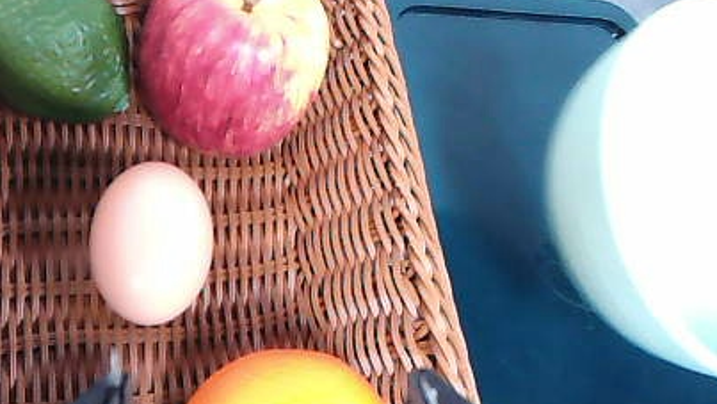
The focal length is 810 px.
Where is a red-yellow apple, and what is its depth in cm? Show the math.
Location: (237, 29)
Edges: (144, 31), (322, 76)
Size in the image = sqrt((322 - 144)^2 + (76 - 31)^2) = 184 px
Physical size ≈ 6.7 cm
Distance = focal length * physical size / size in the image = 810 * 6.7 / 184 = 29.5 cm
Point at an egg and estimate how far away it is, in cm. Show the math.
Location: (150, 237)
Edges: (151, 162), (151, 324)
Size in the image = 324 - 162 = 162 px
Physical size ≈ 5.8 cm
Distance = focal length * physical size / size in the image = 810 * 5.8 / 162 = 29.0 cm
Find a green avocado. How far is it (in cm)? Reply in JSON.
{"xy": [15, 15], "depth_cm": 27.5}
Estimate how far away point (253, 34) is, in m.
0.279
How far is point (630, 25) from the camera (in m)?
0.452
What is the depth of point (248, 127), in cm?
29.7
